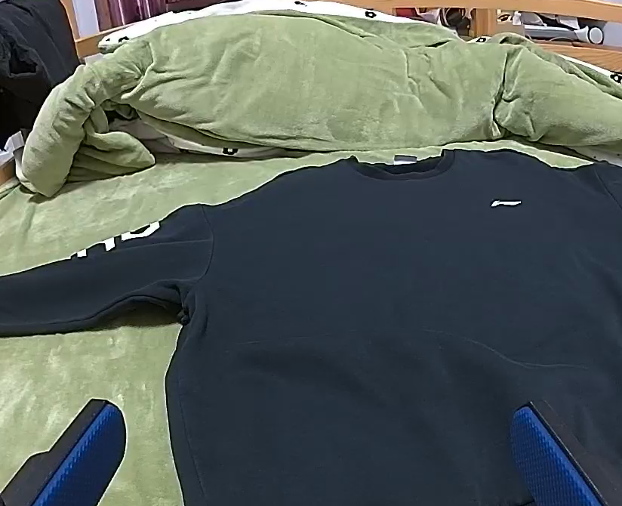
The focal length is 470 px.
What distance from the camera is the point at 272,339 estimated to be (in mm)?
407

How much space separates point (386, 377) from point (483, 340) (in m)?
0.097

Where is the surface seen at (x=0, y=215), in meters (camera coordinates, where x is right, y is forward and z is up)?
(-0.601, 0.754, 0.078)

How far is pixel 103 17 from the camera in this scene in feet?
7.455

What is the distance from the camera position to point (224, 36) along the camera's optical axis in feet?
2.620

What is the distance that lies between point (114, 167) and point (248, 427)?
0.667 meters

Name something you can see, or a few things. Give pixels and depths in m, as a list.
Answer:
- bunched green quilt (327, 87): 0.792 m
- black long-sleeved sweatshirt (425, 337): 0.394 m

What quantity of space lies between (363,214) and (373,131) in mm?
259

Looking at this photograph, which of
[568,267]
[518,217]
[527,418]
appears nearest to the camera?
[527,418]

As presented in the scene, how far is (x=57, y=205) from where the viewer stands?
75.8 cm

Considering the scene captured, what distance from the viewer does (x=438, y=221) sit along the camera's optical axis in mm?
556

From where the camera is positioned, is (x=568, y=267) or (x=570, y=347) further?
(x=568, y=267)

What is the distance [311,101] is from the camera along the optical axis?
0.782m

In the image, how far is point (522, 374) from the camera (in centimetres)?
33.7

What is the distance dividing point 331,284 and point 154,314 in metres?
0.191

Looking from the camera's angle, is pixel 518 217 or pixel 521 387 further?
pixel 518 217

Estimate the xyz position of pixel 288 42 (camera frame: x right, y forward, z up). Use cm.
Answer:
(-4.3, 82.0, 40.0)

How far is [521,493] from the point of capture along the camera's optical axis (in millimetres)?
251
